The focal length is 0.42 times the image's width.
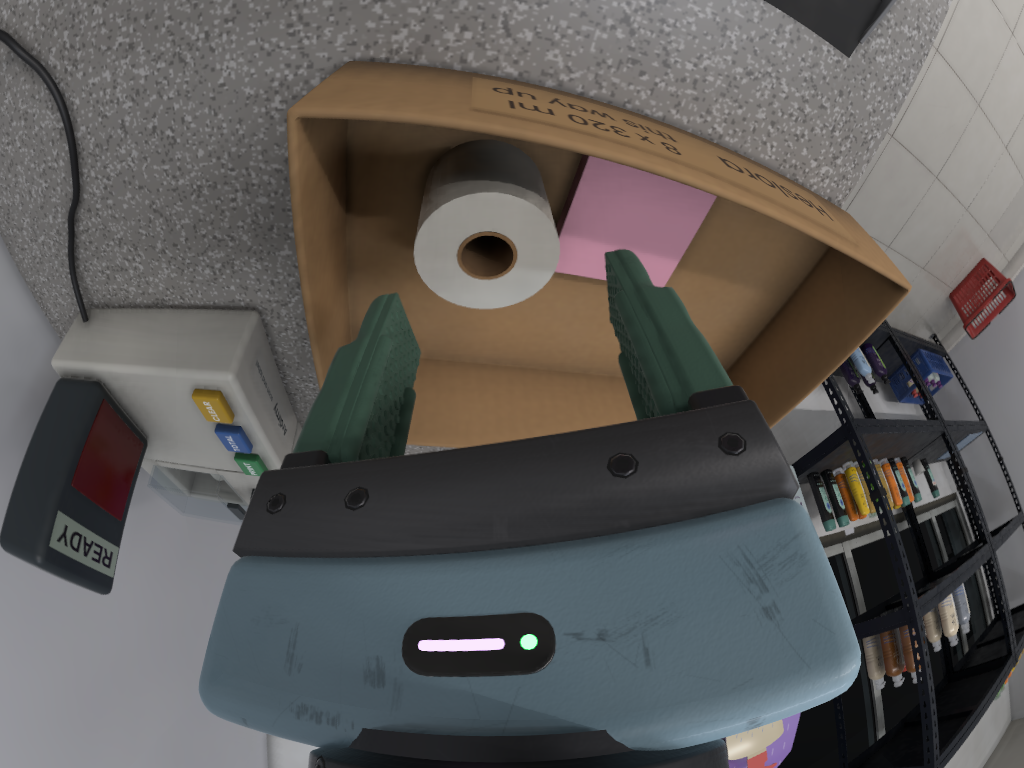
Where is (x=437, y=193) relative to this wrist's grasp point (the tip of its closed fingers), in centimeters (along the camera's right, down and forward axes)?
(-2.8, -4.8, 0.7)

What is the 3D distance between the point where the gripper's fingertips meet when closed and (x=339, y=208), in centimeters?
10.6

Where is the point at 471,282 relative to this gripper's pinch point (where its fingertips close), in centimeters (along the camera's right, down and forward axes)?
(-1.5, -1.5, 2.9)

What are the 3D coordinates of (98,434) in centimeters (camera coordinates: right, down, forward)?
(-28.4, 3.5, 19.5)

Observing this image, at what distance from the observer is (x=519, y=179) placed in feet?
0.521

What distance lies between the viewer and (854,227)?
189mm

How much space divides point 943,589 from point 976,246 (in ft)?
5.982

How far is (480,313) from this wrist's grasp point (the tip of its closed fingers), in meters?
0.124

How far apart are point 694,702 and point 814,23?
0.861 feet

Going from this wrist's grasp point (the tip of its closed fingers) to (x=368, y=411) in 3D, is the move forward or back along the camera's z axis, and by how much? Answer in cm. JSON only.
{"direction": "back", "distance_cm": 4.8}

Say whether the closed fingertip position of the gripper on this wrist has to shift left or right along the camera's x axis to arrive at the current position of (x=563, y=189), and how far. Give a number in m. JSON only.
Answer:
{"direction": "right", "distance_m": 0.029}

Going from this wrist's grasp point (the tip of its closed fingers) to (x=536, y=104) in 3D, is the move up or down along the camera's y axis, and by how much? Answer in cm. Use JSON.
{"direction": "up", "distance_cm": 7.5}

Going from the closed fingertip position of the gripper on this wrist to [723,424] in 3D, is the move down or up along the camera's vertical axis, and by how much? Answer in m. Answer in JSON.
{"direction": "down", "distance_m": 0.035}

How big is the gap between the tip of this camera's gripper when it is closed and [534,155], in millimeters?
91

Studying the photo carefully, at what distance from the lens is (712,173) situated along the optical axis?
5.45 inches

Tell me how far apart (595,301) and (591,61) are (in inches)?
5.93

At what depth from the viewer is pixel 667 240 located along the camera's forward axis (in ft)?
0.722

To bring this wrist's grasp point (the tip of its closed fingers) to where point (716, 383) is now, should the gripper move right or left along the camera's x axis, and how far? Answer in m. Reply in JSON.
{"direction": "right", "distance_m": 0.045}

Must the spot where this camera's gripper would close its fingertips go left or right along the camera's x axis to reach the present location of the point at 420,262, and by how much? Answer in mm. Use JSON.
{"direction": "left", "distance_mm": 36}

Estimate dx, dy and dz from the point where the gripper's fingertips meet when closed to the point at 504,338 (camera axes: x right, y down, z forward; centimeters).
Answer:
(-0.3, -0.3, 14.2)
